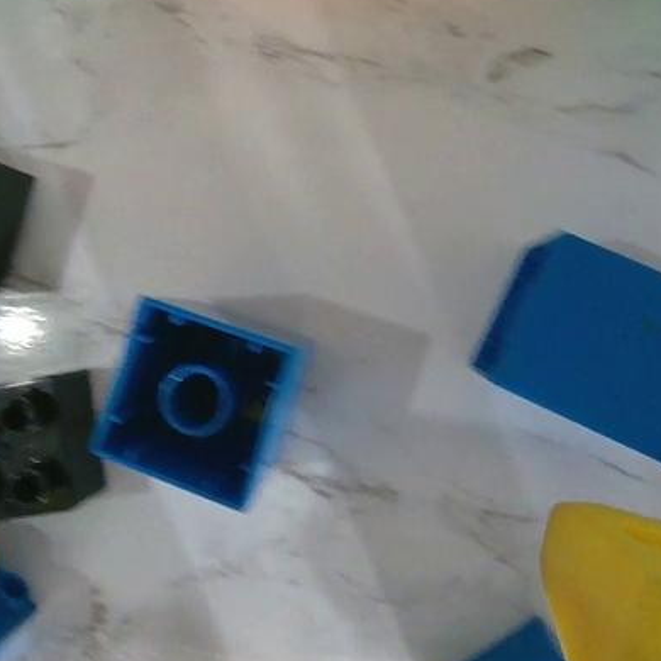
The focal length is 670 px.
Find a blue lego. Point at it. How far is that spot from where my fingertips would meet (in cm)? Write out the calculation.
Where the fingertips would meet: pixel (266, 535), depth: about 9.3 cm
Blue lego: pixel (604, 339), depth: about 12.1 cm
Forward = object depth - fingertip depth = 12.1 - 9.3 = 2.8 cm
Right of the fingertips: about 6.2 cm
Down from the fingertips: about -2.5 cm
Distance = sqrt(forward^2 + right^2 + down^2) = sqrt(2.8^2 + 6.2^2 + (-2.5)^2) = 7.2 cm
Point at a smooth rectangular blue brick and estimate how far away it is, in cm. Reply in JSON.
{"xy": [9, 607], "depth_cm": 15.9}
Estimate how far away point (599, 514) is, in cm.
8.4
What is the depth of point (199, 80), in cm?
17.1
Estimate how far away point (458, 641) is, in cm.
15.2
